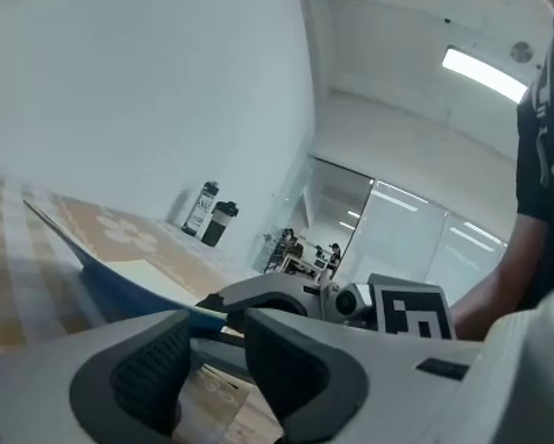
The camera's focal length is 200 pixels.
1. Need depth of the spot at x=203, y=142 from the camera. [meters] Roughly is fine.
That's 0.80 meters.
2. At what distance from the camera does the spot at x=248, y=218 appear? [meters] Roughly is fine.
It's roughly 1.70 meters from the lens.
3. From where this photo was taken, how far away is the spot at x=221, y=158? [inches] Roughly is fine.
Maybe 38 inches.
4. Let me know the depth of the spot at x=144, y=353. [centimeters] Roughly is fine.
It's roughly 6 centimeters from the lens.
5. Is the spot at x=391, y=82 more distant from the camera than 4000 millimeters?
No.
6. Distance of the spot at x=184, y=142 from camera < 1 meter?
Yes.
